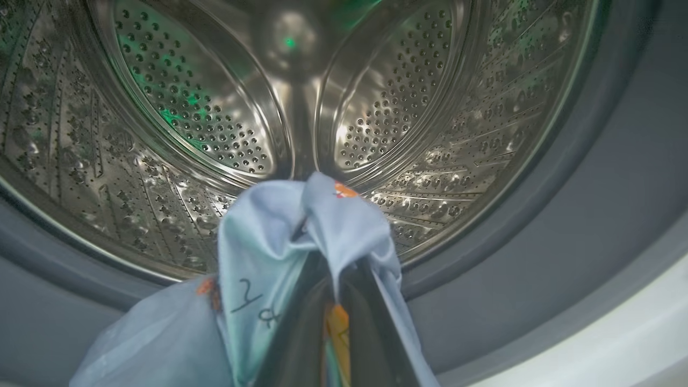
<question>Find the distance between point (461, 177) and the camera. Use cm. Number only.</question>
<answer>34.2</answer>
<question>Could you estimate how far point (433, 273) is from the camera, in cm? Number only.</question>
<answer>18.6</answer>
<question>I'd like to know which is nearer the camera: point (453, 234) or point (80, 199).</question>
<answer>point (453, 234)</answer>
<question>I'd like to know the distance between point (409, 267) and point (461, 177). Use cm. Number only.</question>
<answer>19.3</answer>
